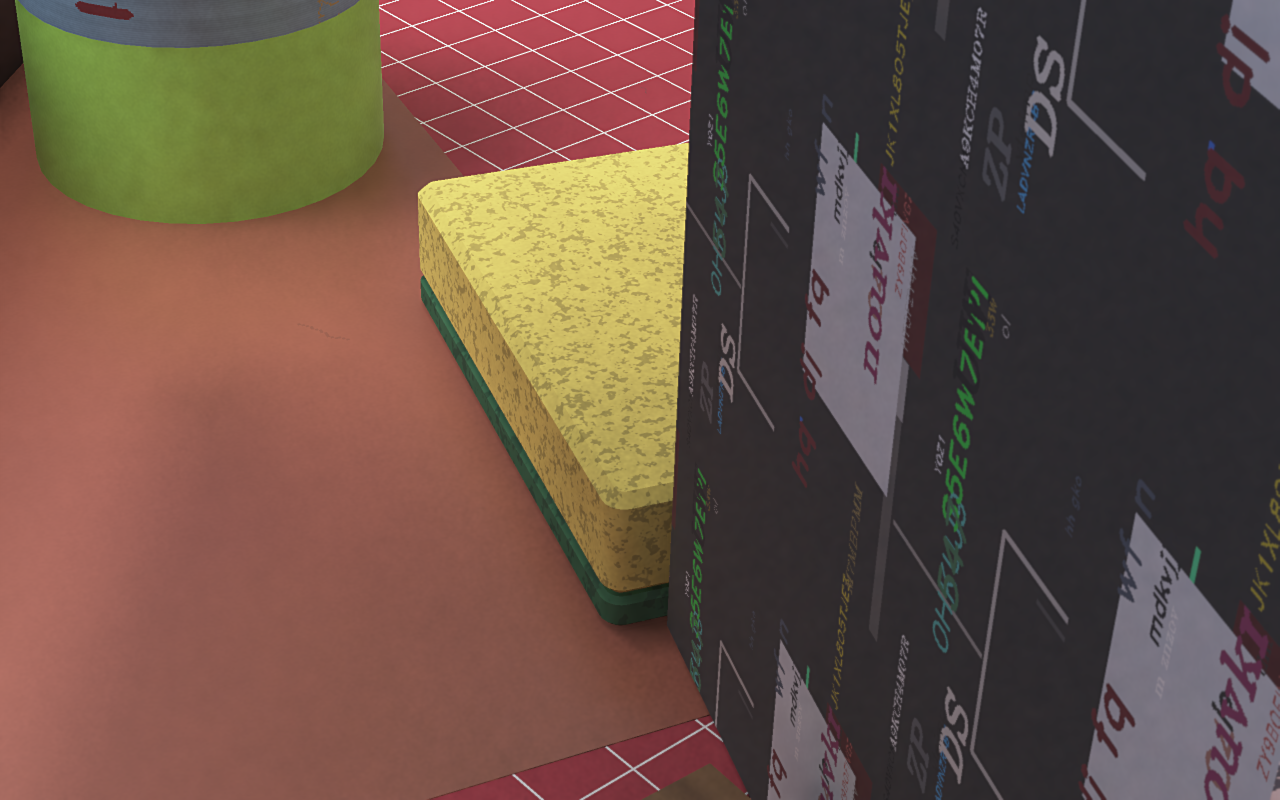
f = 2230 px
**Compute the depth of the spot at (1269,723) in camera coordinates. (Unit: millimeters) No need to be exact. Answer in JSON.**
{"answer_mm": 180}

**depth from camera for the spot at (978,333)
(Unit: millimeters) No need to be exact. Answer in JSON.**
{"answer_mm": 225}

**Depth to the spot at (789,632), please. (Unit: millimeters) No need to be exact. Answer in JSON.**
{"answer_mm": 299}

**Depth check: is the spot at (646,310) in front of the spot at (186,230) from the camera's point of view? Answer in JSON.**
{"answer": true}

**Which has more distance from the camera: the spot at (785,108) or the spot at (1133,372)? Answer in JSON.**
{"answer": "spot at (785,108)"}

